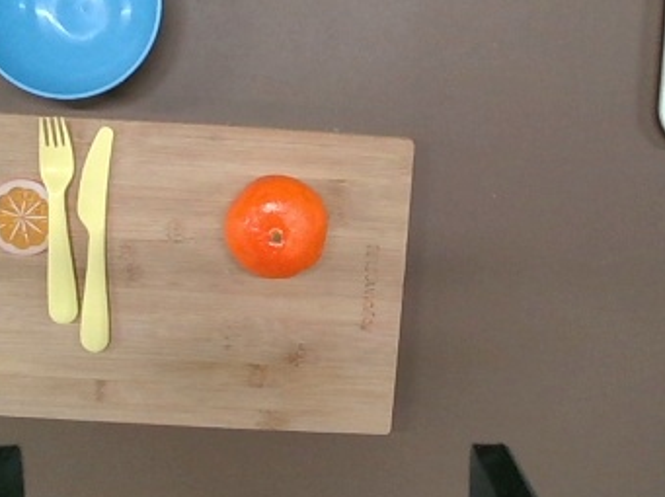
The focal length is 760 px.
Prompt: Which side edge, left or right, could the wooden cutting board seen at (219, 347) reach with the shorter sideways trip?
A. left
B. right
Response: A

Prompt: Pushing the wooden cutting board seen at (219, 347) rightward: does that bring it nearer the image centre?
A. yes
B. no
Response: A

